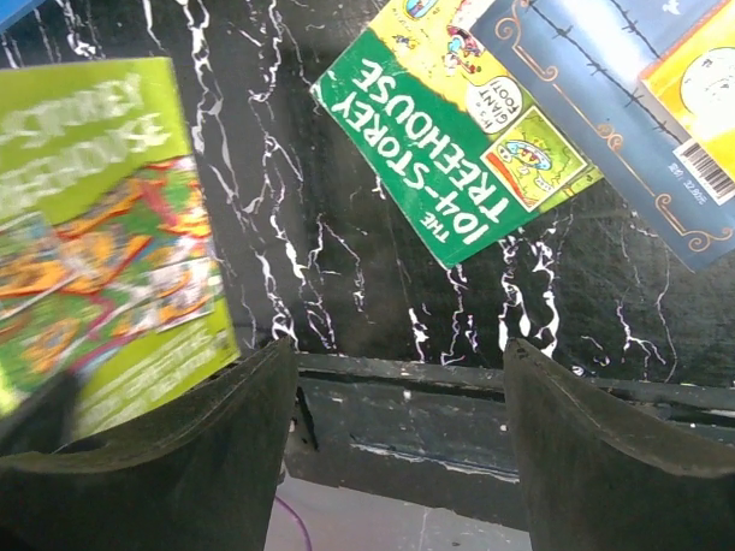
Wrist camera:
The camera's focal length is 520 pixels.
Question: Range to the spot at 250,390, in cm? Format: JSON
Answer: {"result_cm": 10.7}

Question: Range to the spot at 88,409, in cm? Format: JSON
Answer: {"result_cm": 28.8}

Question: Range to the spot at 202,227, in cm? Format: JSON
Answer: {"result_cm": 33.0}

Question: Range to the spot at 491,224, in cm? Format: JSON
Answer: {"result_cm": 28.0}

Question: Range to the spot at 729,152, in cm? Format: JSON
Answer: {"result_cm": 17.6}

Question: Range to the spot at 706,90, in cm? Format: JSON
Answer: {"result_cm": 17.1}

